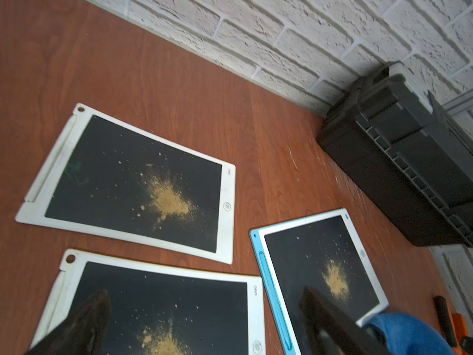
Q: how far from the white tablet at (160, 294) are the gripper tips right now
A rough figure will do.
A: 16 cm.
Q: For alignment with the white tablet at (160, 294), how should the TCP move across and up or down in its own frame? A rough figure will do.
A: 5 cm left and 12 cm down.
